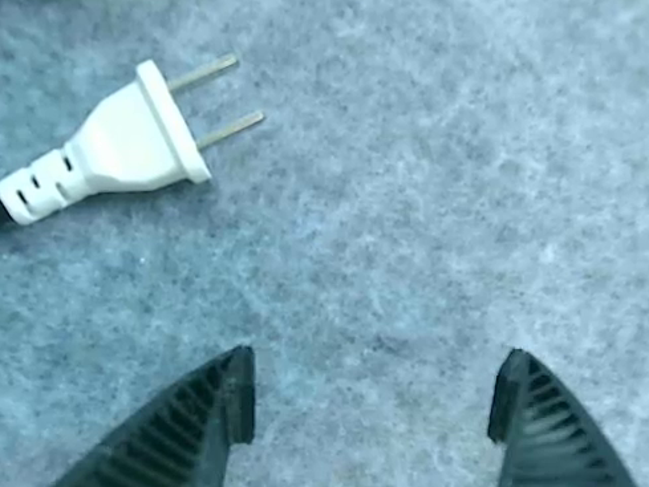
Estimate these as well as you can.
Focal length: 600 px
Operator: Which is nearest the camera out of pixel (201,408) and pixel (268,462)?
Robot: pixel (201,408)
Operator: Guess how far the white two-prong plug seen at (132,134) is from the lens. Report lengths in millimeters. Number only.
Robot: 112
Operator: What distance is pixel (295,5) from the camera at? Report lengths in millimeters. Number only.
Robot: 128
